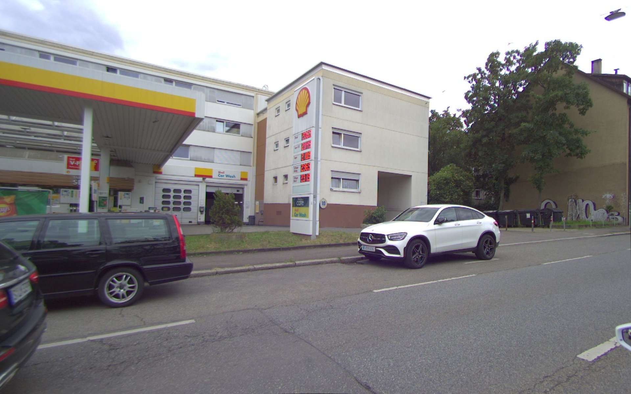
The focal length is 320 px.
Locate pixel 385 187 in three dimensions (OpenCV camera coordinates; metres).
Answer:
(5.62, -0.96, 27.00)

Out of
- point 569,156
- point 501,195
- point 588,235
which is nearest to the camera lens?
point 588,235

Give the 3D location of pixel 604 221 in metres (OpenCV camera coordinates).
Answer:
(21.42, 1.61, 24.22)

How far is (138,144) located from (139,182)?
30.1ft

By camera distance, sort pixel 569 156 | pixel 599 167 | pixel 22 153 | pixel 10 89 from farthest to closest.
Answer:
1. pixel 569 156
2. pixel 599 167
3. pixel 22 153
4. pixel 10 89

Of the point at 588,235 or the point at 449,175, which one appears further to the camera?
the point at 449,175

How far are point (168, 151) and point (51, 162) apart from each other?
9.90m

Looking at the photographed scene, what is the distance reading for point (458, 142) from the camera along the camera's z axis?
112ft

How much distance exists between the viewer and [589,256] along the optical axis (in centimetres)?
924

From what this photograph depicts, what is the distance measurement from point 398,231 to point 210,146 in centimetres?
2525

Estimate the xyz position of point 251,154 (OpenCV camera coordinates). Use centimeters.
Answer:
(-648, -420, 3163)

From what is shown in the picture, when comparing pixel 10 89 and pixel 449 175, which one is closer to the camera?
pixel 10 89

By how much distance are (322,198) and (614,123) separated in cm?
2526

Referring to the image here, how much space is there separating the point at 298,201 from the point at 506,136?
99.1 feet

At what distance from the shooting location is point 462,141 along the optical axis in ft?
109

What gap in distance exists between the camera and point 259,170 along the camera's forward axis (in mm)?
30535

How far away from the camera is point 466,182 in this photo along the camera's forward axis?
33006 mm

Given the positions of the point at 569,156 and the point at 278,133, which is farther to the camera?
the point at 569,156

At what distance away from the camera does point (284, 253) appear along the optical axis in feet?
31.4

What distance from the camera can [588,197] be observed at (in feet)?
90.9

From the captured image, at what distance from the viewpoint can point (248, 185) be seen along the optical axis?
103ft

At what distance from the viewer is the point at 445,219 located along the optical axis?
8845 mm

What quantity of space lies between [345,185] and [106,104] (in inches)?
554
